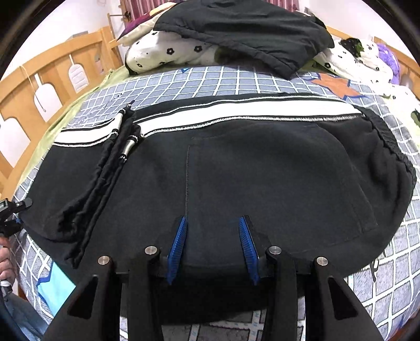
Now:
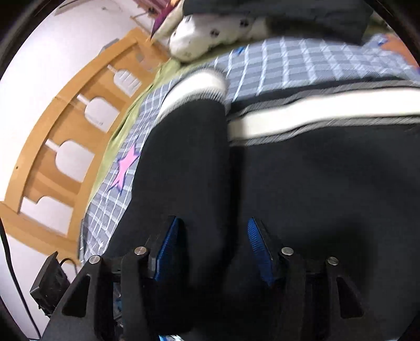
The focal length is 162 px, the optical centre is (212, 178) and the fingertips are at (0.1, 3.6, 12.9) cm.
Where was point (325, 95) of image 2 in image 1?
[241, 101]
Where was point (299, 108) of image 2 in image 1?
[219, 106]
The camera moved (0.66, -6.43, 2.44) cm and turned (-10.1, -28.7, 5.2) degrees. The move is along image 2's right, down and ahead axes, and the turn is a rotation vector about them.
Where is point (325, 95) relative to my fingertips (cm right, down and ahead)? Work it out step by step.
Match in image 1: (241, 101)
Lens distortion: too large to triangulate
Depth ≈ 11.0 cm
Right of the camera ≈ 10.6 cm
Down from the camera ≈ -7.8 cm
From the fingertips = (right, down, depth) − fingertips = (10.6, -7.8, 11.0) − (0.1, 3.6, 12.9) = (10.5, -11.4, -1.9) cm
Would the fingertips close on that exact spot? no
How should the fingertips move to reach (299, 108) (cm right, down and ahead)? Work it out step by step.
Match in image 1: (219, 106)
Lens distortion: large, but it mostly cancels out here
Without the rotation = (219, 106) rotated by (10.1, 28.7, -5.2) degrees = (306, 47)
Shift in y = 47 − 108 = -61 px
Pixels from centre = 47 − 178 = -131 px
Depth = (focal length × move down − pixels from centre × move ahead) / shift = (162 × (-6.43) − (-131) × 2.44) / (-61) = (-1041.66 − (-319.64)) / (-61) = -722.02 / (-61) = 11.8 cm
Right of the camera ≈ 7.5 cm
Down from the camera ≈ -6.1 cm
From the fingertips = (right, down, depth) − fingertips = (7.5, -6.1, 11.8) − (0.1, 3.6, 12.9) = (7.4, -9.7, -1.1) cm
Would the fingertips close on that exact spot? no
